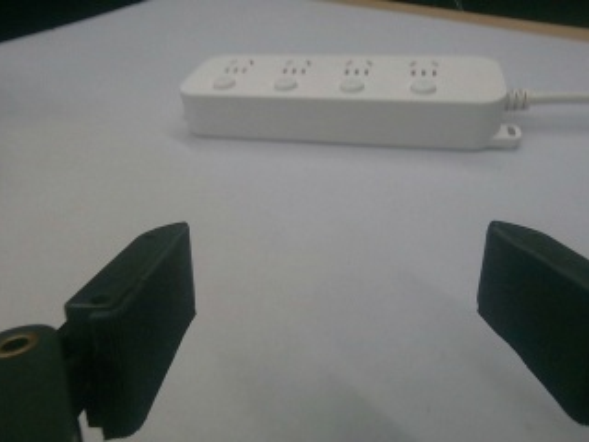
1. The power strip, length end to end? Roughly is fine. Write numbers in words.
one hundred ninety-two millimetres
2. distance from camera to the round button at 352,85? Roughly is fine. Write numbers in words.
two hundred thirty-nine millimetres
